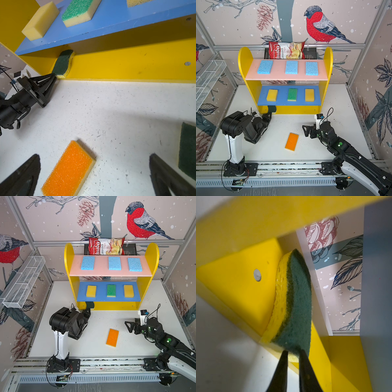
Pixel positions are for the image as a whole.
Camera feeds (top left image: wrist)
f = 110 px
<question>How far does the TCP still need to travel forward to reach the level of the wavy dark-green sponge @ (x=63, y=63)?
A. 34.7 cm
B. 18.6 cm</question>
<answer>A. 34.7 cm</answer>
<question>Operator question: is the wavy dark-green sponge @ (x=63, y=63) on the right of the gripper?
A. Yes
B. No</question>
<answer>B. No</answer>
